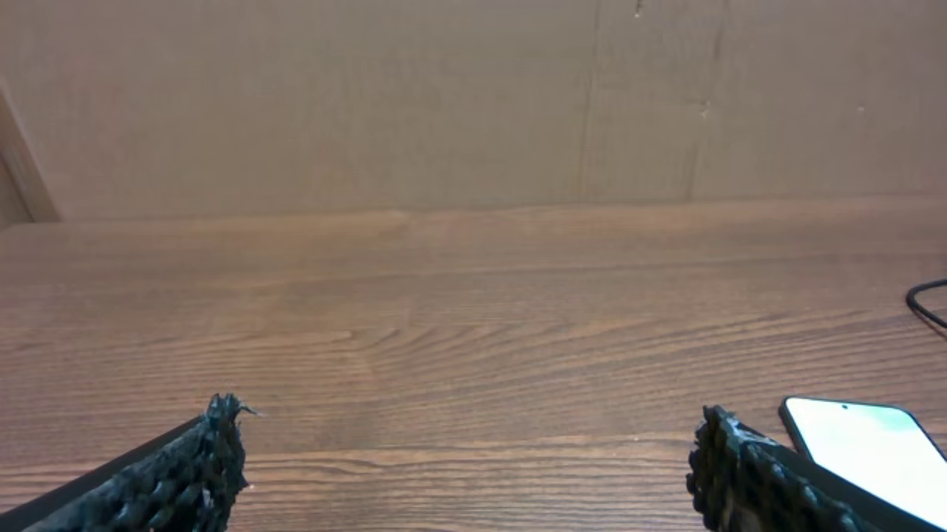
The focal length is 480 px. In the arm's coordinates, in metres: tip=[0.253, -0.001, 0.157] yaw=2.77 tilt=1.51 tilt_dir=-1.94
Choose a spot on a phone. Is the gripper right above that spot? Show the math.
Phone: at (866, 441)
Where the gripper would land: below the picture
Offset right in the picture ≈ 0.234 m
Offset up in the picture ≈ 0.132 m
Picture right, in the arm's axes = (cos(yaw), sin(yaw)) = (cos(2.77), sin(2.77)) = (-0.932, 0.363)
Picture up, in the arm's axes = (-sin(yaw), cos(yaw)) = (-0.363, -0.932)
Move = offset right × picture right + offset up × picture up = 0.234 × (-0.932, 0.363) + 0.132 × (-0.363, -0.932) = (-0.266, -0.038) m
Goal = tip + move = (0.253, -0.001) + (-0.266, -0.038) = (-0.013, -0.039) m
Length of the move = √((-0.266)² + (-0.038)²) = 0.269 m
Lined up (within 0.02 m)? 0.269 ≥ 0.02, so no
